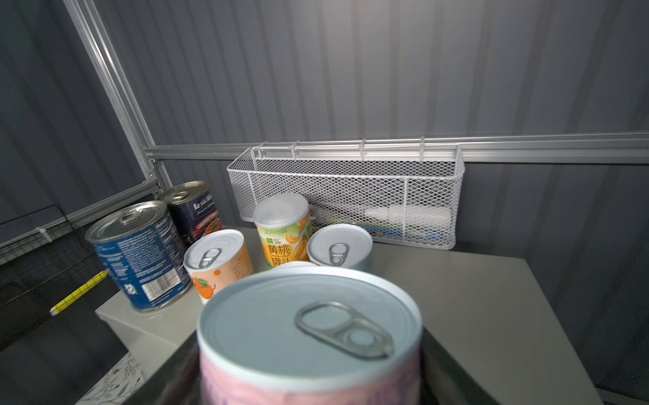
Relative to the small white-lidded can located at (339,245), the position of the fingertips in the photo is lower.
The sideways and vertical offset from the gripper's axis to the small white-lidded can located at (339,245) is 3.2 centimeters to the right and 7.6 centimeters down.
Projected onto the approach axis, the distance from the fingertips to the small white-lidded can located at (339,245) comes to 14.7 centimeters.
